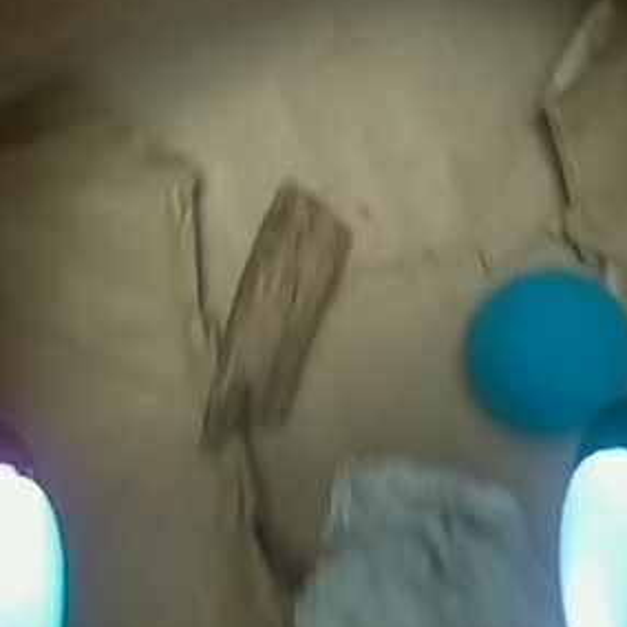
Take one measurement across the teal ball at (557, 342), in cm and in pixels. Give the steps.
Real span ≈ 4.2 cm
Edge pixels: (479, 404), (614, 298)
Apparent span = √((614 - 479)² + (404 - 298)²) = 172 px
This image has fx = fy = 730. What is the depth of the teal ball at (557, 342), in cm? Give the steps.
Distance = focal length × real span / apparent span = 730 × 4.2 / 172 = 17.8 cm
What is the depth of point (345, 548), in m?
0.16
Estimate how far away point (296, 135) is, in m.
0.20
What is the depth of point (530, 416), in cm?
17.2
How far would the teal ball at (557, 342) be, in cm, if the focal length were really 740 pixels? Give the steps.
Distance = focal length × real span / apparent span = 740 × 4.2 / 172 = 18.1 cm
